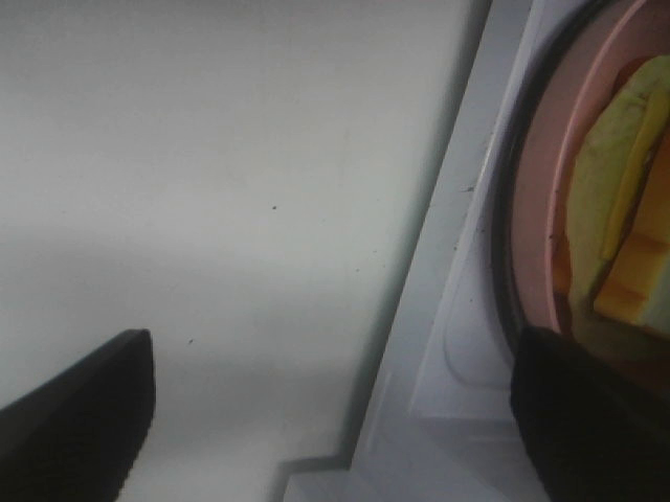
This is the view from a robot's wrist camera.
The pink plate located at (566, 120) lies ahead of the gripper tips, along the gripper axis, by 0.111 metres.
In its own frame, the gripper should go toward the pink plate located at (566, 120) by 0.096 metres right and 0.038 metres up.
